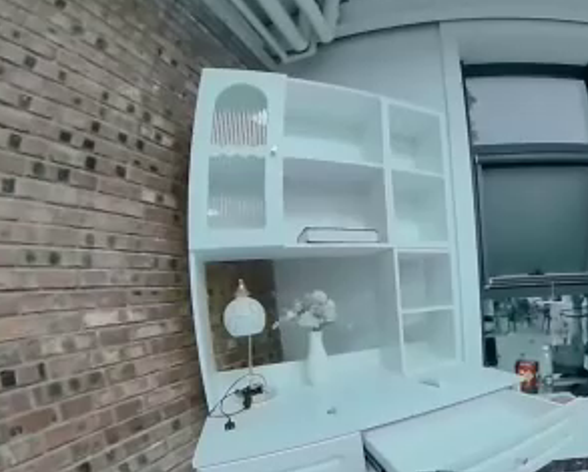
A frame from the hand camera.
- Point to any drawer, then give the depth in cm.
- (472, 438), 56.4 centimetres
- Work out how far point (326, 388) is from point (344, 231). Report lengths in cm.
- roughly 55.8 centimetres
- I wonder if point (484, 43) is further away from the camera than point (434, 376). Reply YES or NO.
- YES
